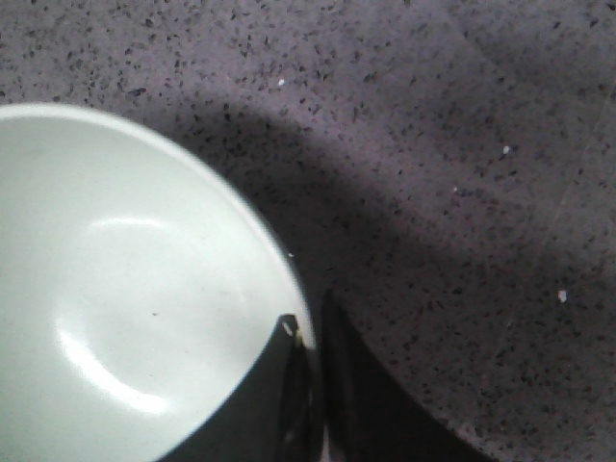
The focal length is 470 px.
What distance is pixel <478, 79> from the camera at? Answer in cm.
Around 15.4 centimetres.
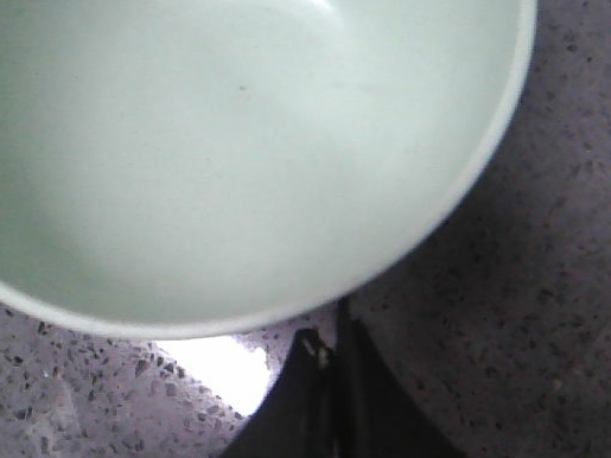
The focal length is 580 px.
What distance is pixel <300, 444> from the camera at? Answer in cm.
Around 7.6 centimetres.
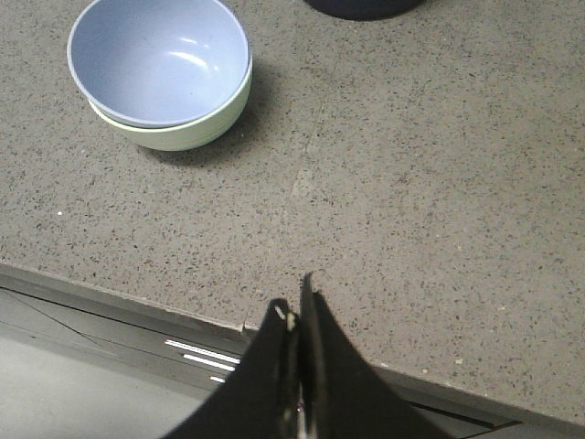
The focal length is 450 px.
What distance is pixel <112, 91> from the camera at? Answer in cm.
Around 34.8 centimetres.
